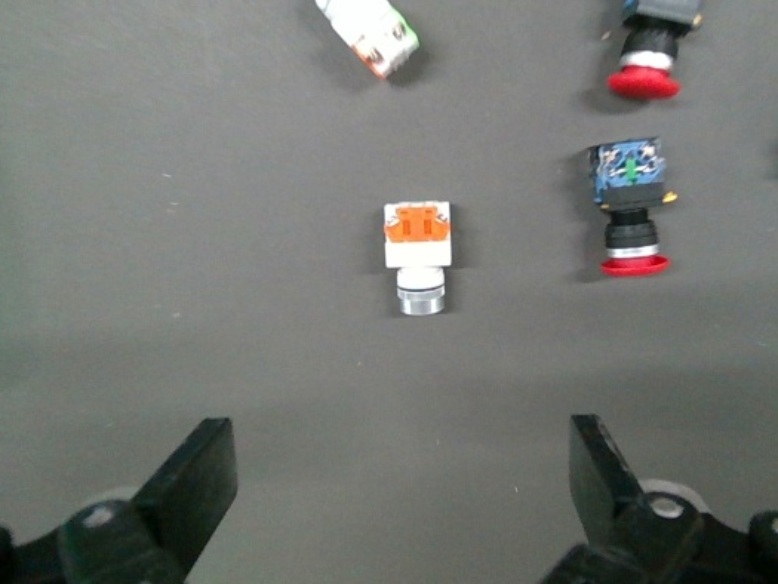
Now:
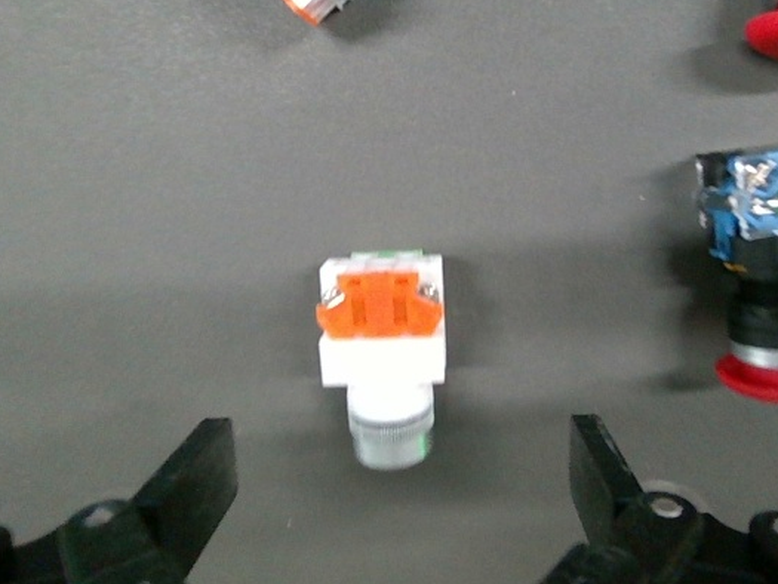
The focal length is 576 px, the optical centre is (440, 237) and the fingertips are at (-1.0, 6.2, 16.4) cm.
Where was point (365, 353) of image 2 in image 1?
[409, 249]
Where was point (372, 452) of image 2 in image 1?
[410, 307]
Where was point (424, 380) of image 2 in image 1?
[439, 264]
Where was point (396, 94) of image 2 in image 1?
[424, 115]
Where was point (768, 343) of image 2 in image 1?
[624, 245]
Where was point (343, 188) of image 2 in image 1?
[394, 166]
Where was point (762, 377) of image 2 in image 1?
[623, 264]
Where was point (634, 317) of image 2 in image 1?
[556, 239]
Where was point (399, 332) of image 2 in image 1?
[427, 238]
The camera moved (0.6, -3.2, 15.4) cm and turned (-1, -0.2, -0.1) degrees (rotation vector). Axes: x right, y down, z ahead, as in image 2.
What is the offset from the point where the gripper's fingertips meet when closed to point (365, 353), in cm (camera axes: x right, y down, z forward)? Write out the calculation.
Same point in image 1: (409, 249)
Lens distortion: small
Without the rotation = (409, 249) rotated by (1, 0.2, 0.1) degrees = (411, 239)
Parallax in y = 239 - 353 = -114 px
Pixels from centre = 239 - 237 = 2 px
Depth = (focal length * move down - pixels from centre * move ahead) / parallax = (576 * (-3.2) - 2 * 15.4) / (-114) = (-1843.2 - 30.8) / (-114) = -1874 / (-114) = 16.4 cm
Right of the camera = (x - centre x) * depth / focal length = (365 - 440) * 16.4 / 576 = -2.1 cm
Down from the camera = (y - centre y) * depth / focal length = (353 - 237) * 16.4 / 576 = 3.3 cm
From the fingertips = (right, down, depth) - fingertips = (-2.1, 3.3, 16.4) - (-1.0, 6.2, 16.4) = (-1.1, -2.9, 0.0) cm
Between the fingers? no
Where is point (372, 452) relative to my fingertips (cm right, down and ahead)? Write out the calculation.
Same point in image 1: (410, 307)
Lens distortion: small
Without the rotation = (410, 307) rotated by (1, 0.2, 0.1) degrees = (412, 297)
Parallax in y = 297 - 452 = -155 px
Pixels from centre = 297 - 237 = 60 px
Depth = (focal length * move down - pixels from centre * move ahead) / parallax = (576 * (-3.2) - 60 * 15.4) / (-155) = (-1843.2 - 924) / (-155) = -2767.2 / (-155) = 17.9 cm
Right of the camera = (x - centre x) * depth / focal length = (372 - 440) * 17.9 / 576 = -2.1 cm
Down from the camera = (y - centre y) * depth / focal length = (452 - 237) * 17.9 / 576 = 6.7 cm
From the fingertips = (right, down, depth) - fingertips = (-2.1, 6.7, 17.9) - (-1.0, 6.2, 16.4) = (-1.1, 0.5, 1.5) cm
Between the fingers? maybe
